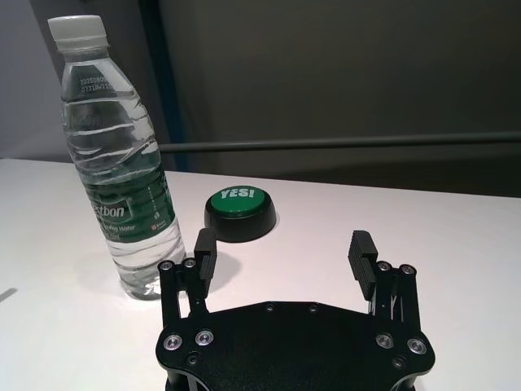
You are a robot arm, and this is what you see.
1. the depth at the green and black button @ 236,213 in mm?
351 mm
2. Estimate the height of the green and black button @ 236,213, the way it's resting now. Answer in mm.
39 mm
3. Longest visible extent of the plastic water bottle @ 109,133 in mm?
221 mm
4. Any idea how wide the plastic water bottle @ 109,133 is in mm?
58 mm
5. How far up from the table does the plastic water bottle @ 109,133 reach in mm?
221 mm
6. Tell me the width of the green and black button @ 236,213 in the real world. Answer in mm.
80 mm
